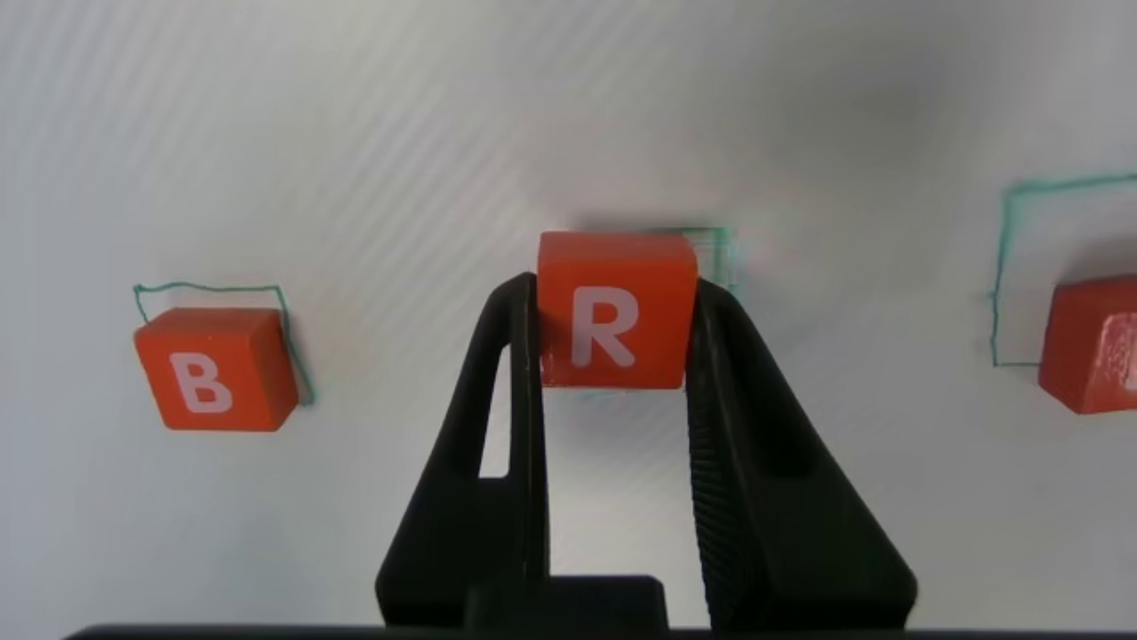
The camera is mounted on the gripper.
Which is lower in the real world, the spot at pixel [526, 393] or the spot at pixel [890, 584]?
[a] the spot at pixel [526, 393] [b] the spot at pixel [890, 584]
[a]
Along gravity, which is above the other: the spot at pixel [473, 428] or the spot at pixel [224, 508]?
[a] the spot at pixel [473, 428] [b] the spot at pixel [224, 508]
[a]
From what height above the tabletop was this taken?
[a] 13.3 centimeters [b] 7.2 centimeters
[a]
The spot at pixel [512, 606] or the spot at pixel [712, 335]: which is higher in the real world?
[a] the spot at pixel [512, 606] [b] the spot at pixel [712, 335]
[a]
